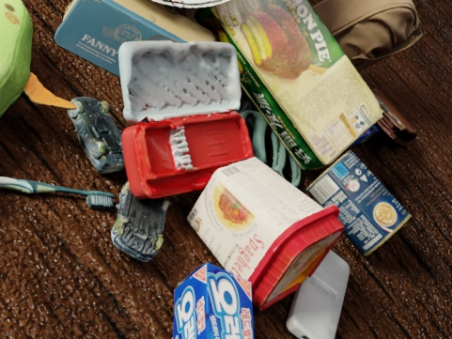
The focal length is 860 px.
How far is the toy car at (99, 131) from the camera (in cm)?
87.5
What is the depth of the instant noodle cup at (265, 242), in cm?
88.6
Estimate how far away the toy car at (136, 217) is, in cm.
83.4
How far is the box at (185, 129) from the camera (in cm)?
89.9
